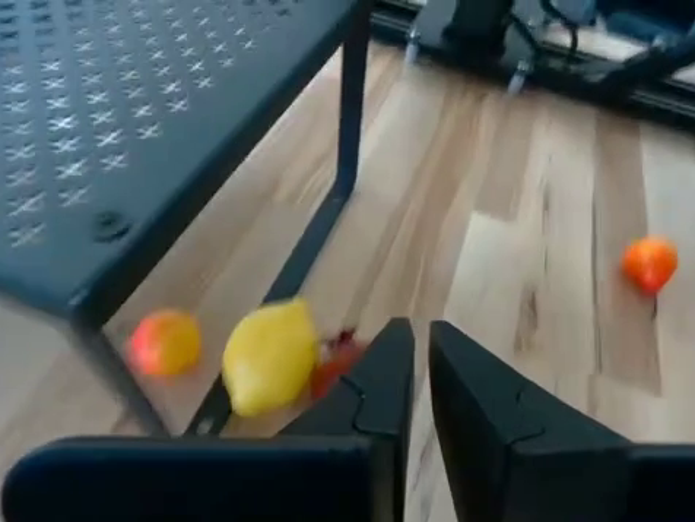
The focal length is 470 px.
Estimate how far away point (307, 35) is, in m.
0.192
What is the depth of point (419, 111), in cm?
41.4
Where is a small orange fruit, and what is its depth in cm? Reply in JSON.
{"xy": [651, 256], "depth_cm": 30.5}
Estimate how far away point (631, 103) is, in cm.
45.4
